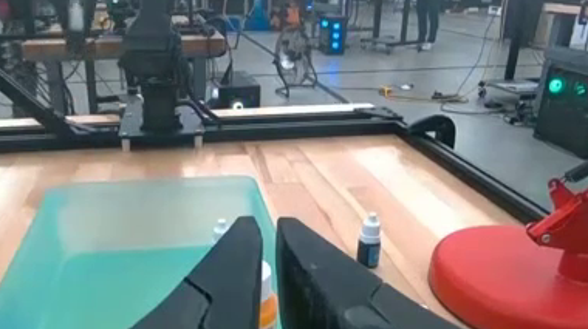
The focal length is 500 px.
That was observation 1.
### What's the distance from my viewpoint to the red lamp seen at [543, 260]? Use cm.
43.0 cm

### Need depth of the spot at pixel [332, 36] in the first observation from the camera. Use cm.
456.0 cm

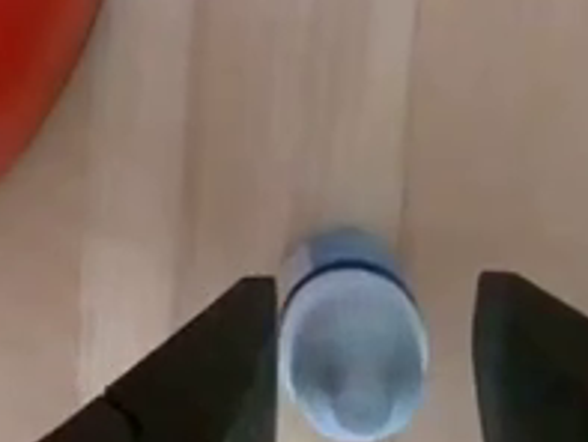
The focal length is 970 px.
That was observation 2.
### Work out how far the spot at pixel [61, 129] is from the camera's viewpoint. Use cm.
14.1 cm

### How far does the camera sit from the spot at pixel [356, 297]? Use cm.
11.4 cm

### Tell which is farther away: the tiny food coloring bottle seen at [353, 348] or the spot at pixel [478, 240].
the spot at pixel [478, 240]

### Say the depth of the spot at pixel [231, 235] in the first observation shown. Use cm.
9.5 cm

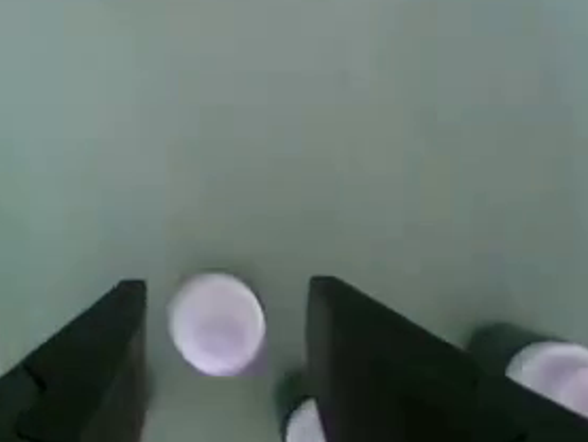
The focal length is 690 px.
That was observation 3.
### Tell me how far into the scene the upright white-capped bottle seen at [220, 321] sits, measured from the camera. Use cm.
13.8 cm

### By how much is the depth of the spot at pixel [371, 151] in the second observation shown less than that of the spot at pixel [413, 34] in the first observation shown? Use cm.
462.4 cm

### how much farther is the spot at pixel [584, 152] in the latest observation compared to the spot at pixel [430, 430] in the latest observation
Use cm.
10.2 cm

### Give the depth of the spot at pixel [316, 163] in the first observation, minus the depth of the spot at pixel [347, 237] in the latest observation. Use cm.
53.2 cm

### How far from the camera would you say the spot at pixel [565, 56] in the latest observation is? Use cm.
17.3 cm

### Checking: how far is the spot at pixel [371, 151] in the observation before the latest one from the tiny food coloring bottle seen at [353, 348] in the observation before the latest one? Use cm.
3.9 cm

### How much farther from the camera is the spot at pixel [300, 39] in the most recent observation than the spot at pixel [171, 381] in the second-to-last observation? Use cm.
9.1 cm

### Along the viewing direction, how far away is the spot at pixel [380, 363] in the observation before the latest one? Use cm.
11.1 cm

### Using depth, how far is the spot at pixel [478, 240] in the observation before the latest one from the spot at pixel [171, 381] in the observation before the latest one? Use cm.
7.9 cm

